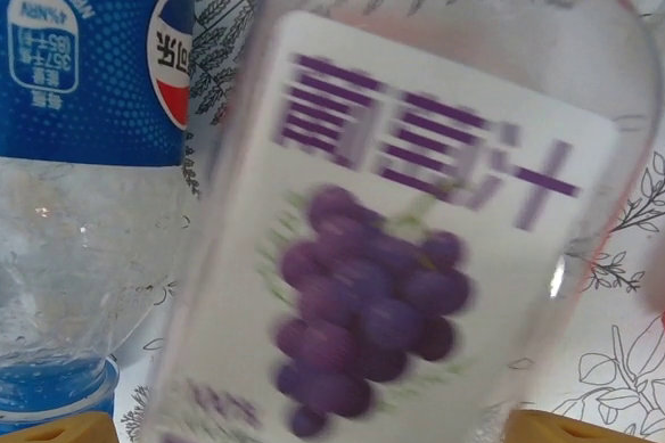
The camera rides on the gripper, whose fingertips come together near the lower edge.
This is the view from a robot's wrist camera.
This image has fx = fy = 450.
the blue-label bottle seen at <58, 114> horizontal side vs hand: Left
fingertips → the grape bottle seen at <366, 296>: 3.7 cm
